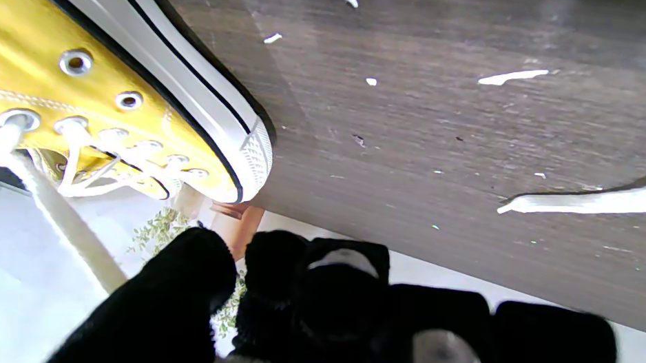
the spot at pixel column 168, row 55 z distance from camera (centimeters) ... 15.0
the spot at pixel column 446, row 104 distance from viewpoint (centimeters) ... 14.5
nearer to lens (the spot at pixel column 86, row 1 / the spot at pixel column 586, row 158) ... spot at pixel column 86, row 1
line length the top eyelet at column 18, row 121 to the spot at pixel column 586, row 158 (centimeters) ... 20.4
